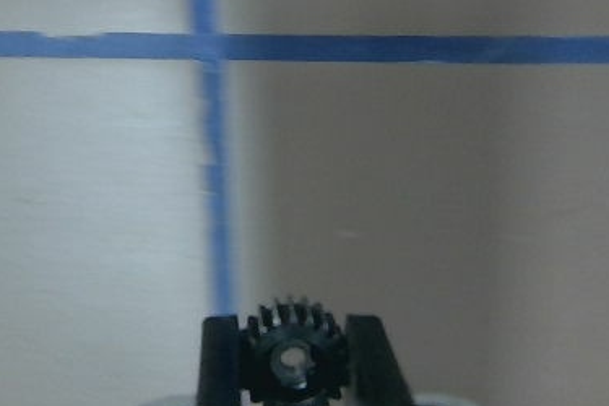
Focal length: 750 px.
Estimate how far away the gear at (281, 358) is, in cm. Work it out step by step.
Real span ≈ 1.9 cm
Opposite edges: (245, 360), (347, 357)
Apparent span = sqrt((347 - 245)^2 + (360 - 357)^2) = 102 px
Distance from the camera = focal length * real span / apparent span = 750 * 1.9 / 102 = 14.0 cm
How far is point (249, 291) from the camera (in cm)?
31.0
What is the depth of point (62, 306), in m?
0.322
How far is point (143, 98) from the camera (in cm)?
29.1
